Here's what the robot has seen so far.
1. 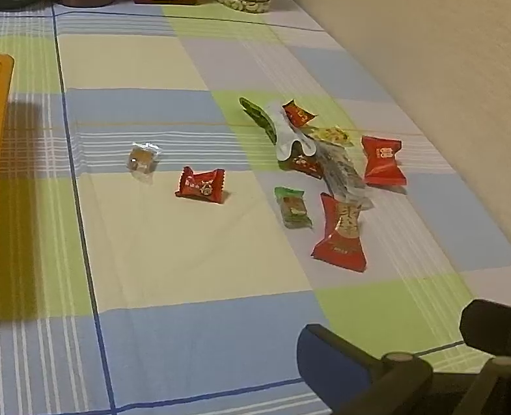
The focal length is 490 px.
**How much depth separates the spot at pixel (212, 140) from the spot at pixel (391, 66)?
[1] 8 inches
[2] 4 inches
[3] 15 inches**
1

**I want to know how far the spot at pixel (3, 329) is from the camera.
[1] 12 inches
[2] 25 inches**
1

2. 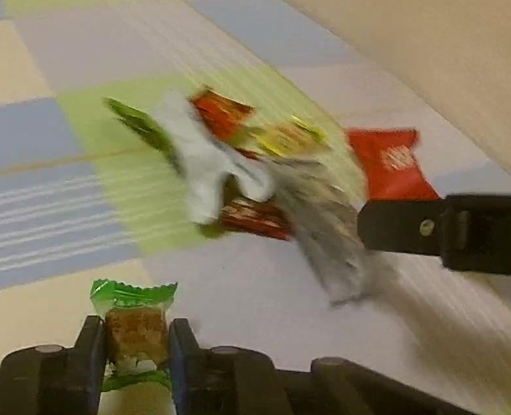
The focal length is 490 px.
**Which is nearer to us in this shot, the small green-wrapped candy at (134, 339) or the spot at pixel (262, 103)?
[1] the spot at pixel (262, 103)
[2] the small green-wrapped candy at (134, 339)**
2

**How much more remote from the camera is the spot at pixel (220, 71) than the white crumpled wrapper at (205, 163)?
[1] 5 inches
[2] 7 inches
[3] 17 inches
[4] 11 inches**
1

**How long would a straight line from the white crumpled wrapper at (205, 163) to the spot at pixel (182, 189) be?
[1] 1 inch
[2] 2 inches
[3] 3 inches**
1

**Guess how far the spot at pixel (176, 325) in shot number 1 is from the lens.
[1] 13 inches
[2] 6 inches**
1

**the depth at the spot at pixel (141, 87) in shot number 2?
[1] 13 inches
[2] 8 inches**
1

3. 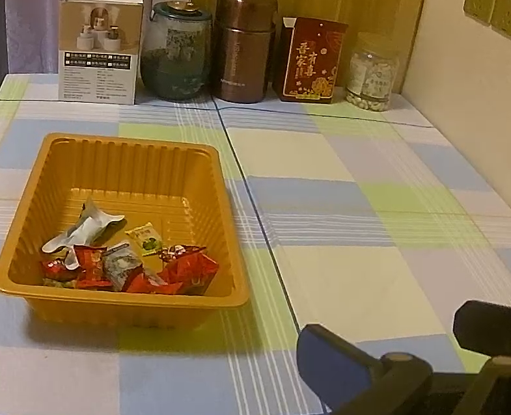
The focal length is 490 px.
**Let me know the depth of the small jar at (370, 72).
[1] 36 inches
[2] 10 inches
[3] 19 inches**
1

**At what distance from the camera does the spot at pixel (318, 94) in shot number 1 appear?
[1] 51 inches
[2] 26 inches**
2

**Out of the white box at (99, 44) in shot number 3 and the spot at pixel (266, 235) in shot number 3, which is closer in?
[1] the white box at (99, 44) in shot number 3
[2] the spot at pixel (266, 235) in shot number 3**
2

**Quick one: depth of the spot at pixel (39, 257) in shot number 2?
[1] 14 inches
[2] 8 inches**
2

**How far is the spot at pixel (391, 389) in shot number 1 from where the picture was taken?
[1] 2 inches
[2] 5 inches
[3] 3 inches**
3

